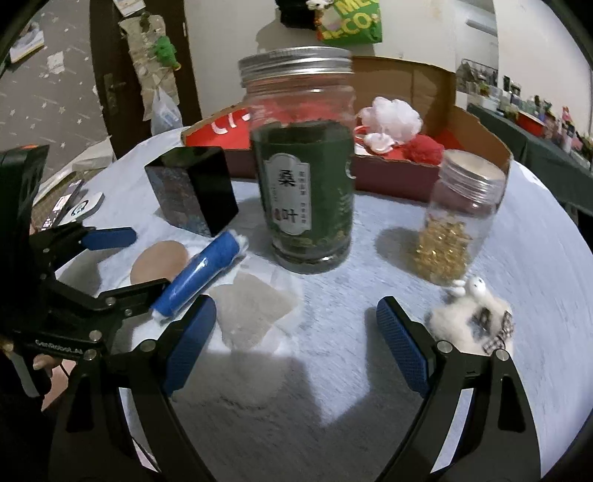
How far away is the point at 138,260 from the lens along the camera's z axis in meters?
0.15

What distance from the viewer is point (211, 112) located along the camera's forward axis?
1491mm

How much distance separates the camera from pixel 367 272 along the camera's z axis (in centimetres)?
14.1

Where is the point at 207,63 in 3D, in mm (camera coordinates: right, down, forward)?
(-621, -1245, 1208)

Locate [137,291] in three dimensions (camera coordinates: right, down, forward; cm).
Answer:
(-9.5, 3.3, 11.2)

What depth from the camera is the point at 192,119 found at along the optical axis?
143.5 cm

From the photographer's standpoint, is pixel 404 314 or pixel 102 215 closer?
pixel 404 314

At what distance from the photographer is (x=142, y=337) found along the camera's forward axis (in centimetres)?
11.2

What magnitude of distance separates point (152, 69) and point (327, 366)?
160.7 cm

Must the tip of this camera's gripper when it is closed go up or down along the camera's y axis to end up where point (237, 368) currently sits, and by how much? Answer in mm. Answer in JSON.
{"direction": "down", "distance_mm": 30}

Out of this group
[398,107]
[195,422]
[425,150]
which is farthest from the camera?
[398,107]

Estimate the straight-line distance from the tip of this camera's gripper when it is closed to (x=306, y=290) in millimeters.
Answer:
10

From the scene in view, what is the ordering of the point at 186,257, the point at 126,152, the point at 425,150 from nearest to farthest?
the point at 186,257 → the point at 425,150 → the point at 126,152

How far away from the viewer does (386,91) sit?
32.7 cm

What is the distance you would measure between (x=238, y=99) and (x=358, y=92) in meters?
1.33

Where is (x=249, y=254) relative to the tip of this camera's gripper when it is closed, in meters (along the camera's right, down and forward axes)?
(-0.034, -0.024, 0.034)

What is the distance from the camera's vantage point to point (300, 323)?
11.9 centimetres

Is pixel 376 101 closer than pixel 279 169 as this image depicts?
No

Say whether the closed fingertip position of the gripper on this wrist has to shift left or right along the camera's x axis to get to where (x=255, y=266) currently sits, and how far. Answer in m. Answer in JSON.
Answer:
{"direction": "left", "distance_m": 0.027}

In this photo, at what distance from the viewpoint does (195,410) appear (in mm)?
82

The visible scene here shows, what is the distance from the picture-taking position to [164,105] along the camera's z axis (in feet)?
3.37

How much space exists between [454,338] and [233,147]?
327mm

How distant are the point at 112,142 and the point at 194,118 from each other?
2.427 ft

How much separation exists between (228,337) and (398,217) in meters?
0.16

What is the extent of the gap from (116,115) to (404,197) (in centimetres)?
140.3

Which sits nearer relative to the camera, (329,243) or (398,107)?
(329,243)

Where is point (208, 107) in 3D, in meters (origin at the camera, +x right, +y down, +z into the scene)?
(-0.661, -0.993, 1.468)
